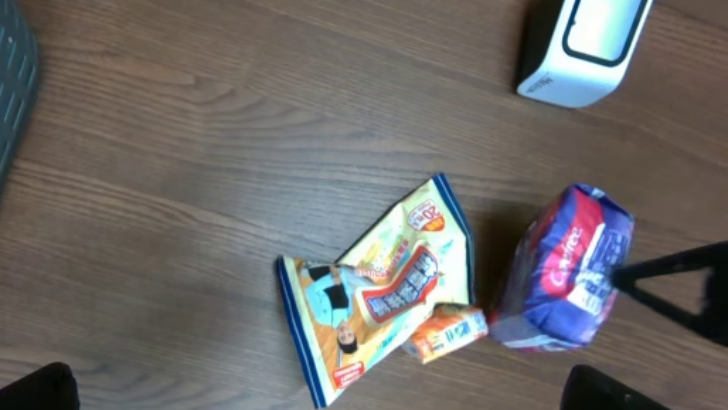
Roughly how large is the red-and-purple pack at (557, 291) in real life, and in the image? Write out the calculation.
Real span ≈ 14.4 cm
Opposite edges: (534, 349), (600, 191)
Span in pixels = sqrt((600 - 534)^2 + (349 - 191)^2) = 171 px
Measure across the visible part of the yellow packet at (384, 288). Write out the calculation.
Real span ≈ 19.8 cm
Opposite edges: (293, 337), (472, 242)
Span in pixels = sqrt((472 - 293)^2 + (337 - 242)^2) = 203 px
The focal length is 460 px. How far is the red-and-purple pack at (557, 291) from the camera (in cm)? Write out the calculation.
Distance = focal length * real span / span in pixels = 460 * 14.4 / 171 = 38.7 cm
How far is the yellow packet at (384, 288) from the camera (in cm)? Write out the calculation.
Distance = focal length * real span / span in pixels = 460 * 19.8 / 203 = 44.9 cm
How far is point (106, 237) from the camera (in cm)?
42.9
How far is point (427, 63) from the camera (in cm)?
49.0
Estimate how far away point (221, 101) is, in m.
0.452
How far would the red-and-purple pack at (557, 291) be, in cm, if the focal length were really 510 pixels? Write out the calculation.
Distance = focal length * real span / span in pixels = 510 * 14.4 / 171 = 42.9 cm
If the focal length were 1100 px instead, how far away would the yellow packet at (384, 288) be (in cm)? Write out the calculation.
Distance = focal length * real span / span in pixels = 1100 * 19.8 / 203 = 107.3 cm
